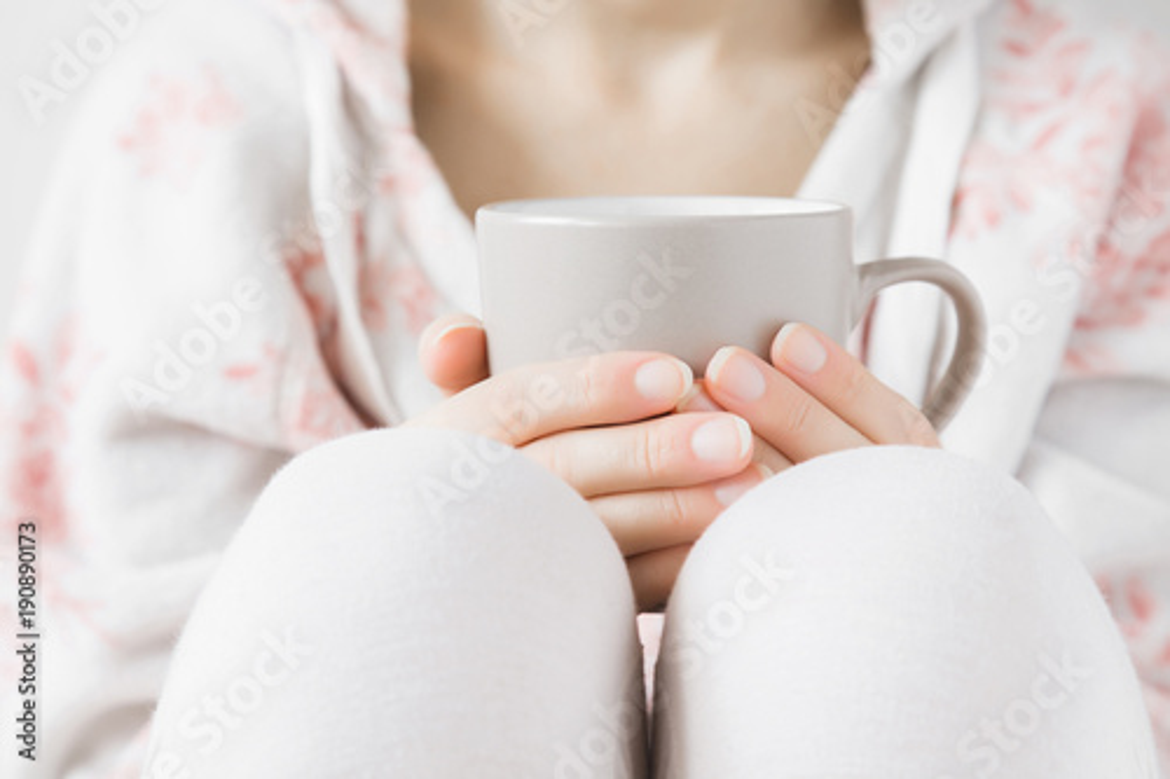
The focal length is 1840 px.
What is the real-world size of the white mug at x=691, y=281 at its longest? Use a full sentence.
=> Measured end to end, the white mug at x=691, y=281 is approximately 0.123m.
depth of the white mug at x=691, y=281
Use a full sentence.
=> Measured from the camera, the white mug at x=691, y=281 is 0.448m away.
